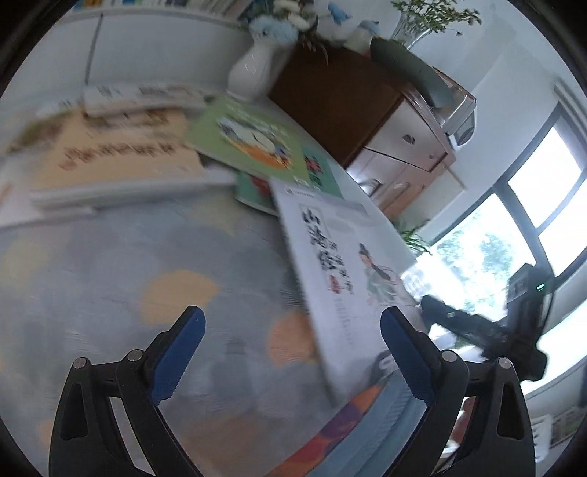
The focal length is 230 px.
At what distance from the camera does pixel (x=221, y=227) appear? No need to be exact.
20 centimetres
Say which is more distant from the camera: pixel (x=331, y=321) or the brown cabinet at (x=330, y=95).
the brown cabinet at (x=330, y=95)
What distance is pixel (x=310, y=87) from the camera at? No need to be exact.
47 centimetres
need distance pixel (x=331, y=321) to the brown cabinet at (x=330, y=95)
No need to be exact.
49 centimetres
I'd like to know which is nearer the camera: pixel (x=276, y=230) or pixel (x=135, y=270).
pixel (x=135, y=270)
